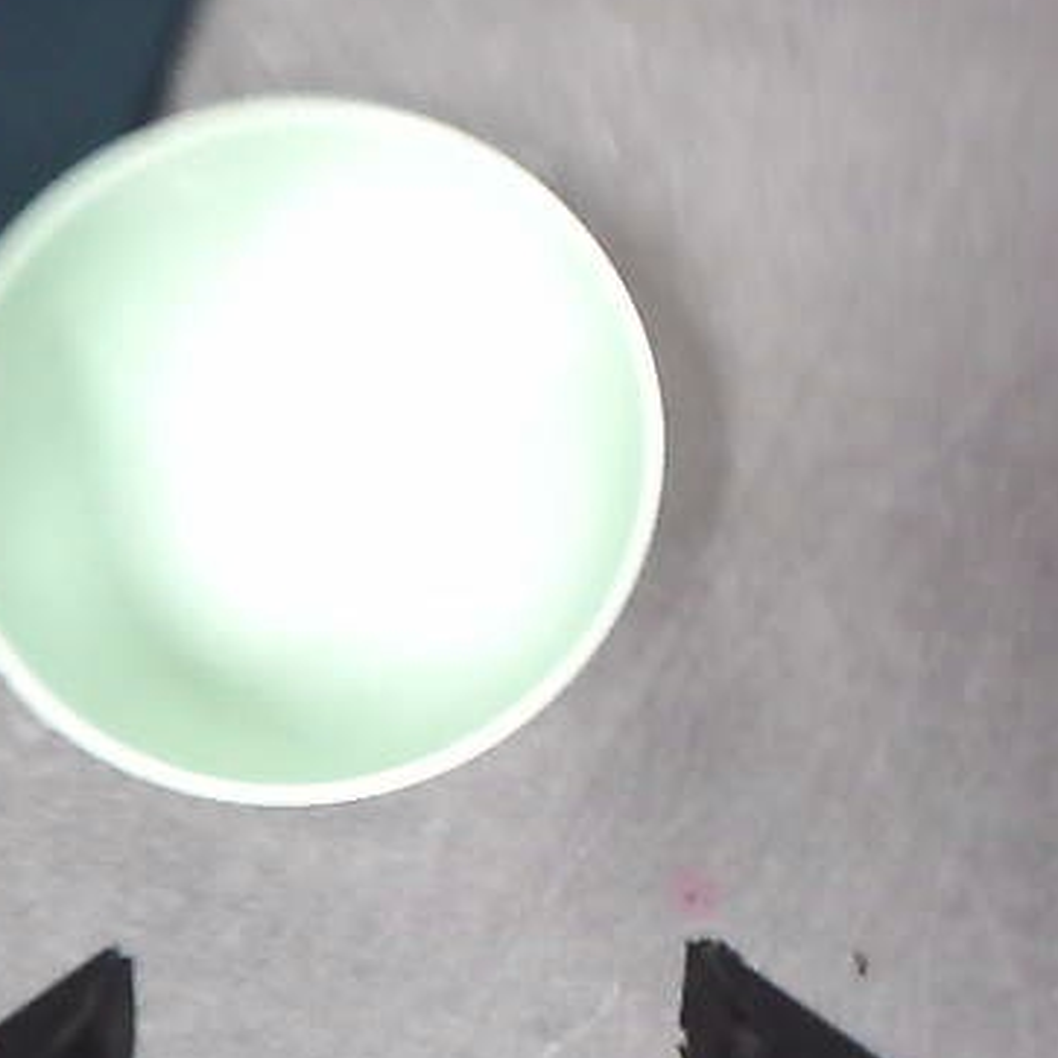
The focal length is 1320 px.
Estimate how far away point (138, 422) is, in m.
0.305
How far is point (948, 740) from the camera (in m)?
0.288
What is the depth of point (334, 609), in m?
0.299
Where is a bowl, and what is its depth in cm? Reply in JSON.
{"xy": [293, 451], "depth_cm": 30.6}
